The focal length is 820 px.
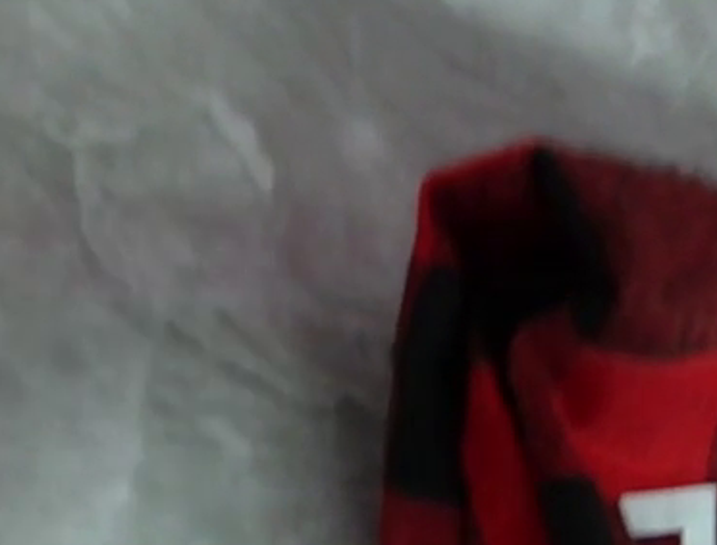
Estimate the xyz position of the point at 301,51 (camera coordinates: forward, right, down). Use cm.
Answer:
(18.6, -1.4, -5.3)

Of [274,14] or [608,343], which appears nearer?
[608,343]

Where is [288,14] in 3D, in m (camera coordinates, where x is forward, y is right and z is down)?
(0.187, -0.018, -0.062)

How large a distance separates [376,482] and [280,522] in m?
0.02

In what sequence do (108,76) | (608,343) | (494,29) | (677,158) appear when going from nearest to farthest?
(608,343), (108,76), (494,29), (677,158)

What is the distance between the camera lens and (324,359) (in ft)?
0.56

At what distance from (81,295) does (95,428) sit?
2.5cm

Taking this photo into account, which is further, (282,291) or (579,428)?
(282,291)

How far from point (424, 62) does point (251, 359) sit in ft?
0.30

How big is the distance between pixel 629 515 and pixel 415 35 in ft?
0.44

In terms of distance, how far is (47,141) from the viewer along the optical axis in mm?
151

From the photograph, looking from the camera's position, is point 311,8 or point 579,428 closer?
point 579,428

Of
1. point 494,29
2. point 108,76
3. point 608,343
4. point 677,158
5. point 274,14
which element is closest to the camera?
point 608,343

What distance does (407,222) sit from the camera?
0.19 meters

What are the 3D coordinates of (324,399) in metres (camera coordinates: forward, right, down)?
(0.167, -0.007, 0.026)

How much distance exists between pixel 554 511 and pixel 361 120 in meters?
0.10

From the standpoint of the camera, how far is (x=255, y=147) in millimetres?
174

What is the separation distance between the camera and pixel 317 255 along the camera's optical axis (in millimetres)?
175

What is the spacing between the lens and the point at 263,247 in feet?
0.55

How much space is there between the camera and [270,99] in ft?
0.59

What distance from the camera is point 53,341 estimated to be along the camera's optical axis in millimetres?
142

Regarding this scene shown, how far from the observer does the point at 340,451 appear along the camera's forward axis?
16.6 cm
